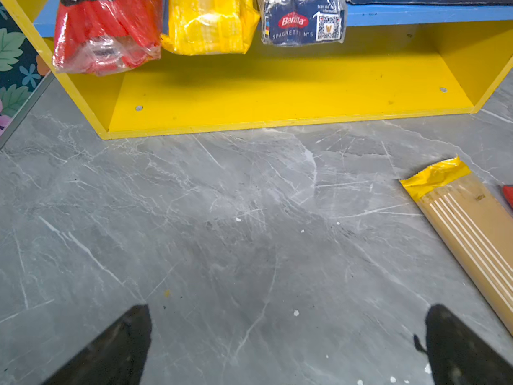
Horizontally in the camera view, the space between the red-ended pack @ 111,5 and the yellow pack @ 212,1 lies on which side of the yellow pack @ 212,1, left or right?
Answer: left
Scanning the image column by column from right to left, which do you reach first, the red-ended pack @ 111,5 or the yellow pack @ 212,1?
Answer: the yellow pack
